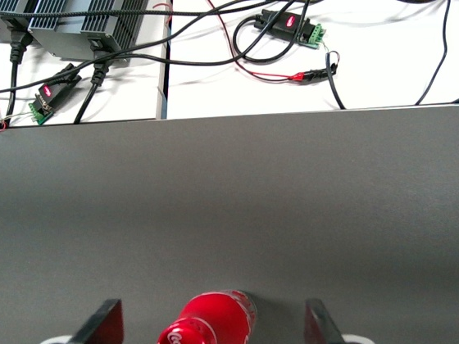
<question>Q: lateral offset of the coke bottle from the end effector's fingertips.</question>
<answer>Left by 0.2 centimetres</answer>
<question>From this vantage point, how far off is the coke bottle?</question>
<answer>Approx. 17.4 centimetres</answer>
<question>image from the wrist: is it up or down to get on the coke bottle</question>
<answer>Down</answer>
